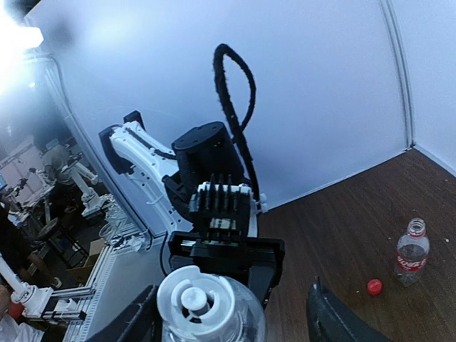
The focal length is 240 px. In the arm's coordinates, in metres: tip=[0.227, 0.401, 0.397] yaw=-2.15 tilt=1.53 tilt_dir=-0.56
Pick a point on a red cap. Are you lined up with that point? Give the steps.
Red cap: at (374, 285)
Where the gripper would land if it went straight down: (235, 299)
Offset right in the image ≈ 0.146 m
Offset up in the image ≈ 0.179 m
Image right, in the arm's axes = (cos(yaw), sin(yaw)) = (cos(-2.15), sin(-2.15)) = (-0.547, -0.837)
Image up, in the arm's axes = (-sin(yaw), cos(yaw)) = (0.837, -0.547)
Move = offset right * image right + offset up * image up = 0.146 * (-0.547, -0.837) + 0.179 * (0.837, -0.547) = (0.070, -0.220) m
New position = tip + move = (0.227, 0.401) + (0.070, -0.220) = (0.297, 0.181) m
Length of the move = sqrt(0.070^2 + (-0.220)^2) = 0.231 m
Lined up (within 0.02 m)? 0.231 >= 0.02, so no
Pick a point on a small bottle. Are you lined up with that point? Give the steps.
Small bottle: at (414, 242)
Where the gripper would land if it went straight down: (235, 299)
Offset right in the image ≈ 0.212 m
Offset up in the image ≈ 0.158 m
Image right, in the arm's axes = (cos(yaw), sin(yaw)) = (cos(-2.15), sin(-2.15)) = (-0.547, -0.837)
Image up, in the arm's axes = (-sin(yaw), cos(yaw)) = (0.837, -0.547)
Move = offset right * image right + offset up * image up = 0.212 * (-0.547, -0.837) + 0.158 * (0.837, -0.547) = (0.016, -0.264) m
New position = tip + move = (0.227, 0.401) + (0.016, -0.264) = (0.243, 0.137) m
Length of the move = sqrt(0.016^2 + (-0.264)^2) = 0.264 m
Lined up (within 0.02 m)? 0.264 >= 0.02, so no
